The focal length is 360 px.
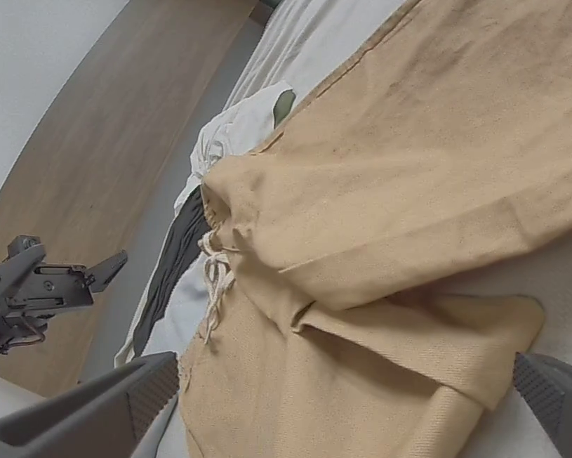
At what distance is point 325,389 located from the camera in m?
0.15

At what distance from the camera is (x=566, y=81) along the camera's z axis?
11.0 centimetres

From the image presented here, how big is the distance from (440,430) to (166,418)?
41.1cm

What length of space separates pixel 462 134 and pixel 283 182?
0.10 meters

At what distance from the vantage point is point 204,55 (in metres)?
1.16

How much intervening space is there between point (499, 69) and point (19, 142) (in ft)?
3.94

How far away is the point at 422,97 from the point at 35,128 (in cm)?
110.3

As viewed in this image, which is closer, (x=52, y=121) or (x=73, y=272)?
(x=73, y=272)

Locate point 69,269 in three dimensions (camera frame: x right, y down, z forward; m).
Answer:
(-0.240, 0.049, 0.384)

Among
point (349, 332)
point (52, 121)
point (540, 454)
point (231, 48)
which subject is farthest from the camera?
point (231, 48)

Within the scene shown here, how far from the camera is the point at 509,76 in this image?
0.14m

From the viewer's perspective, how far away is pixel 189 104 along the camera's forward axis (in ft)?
3.66

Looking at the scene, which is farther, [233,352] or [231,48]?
[231,48]

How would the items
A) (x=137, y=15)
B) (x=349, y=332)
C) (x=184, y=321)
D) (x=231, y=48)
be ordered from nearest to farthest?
(x=349, y=332) < (x=184, y=321) < (x=137, y=15) < (x=231, y=48)

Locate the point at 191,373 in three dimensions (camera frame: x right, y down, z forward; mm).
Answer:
(-98, 148, 369)

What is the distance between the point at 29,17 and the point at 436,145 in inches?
54.66

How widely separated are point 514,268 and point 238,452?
0.22 metres

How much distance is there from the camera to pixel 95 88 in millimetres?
1008

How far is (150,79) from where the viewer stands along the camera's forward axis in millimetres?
1078

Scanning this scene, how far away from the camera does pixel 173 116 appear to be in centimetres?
108.8

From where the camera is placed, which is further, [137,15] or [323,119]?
[137,15]

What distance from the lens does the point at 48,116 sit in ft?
3.11

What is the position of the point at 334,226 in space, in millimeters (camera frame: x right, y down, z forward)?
(20, -1, 153)
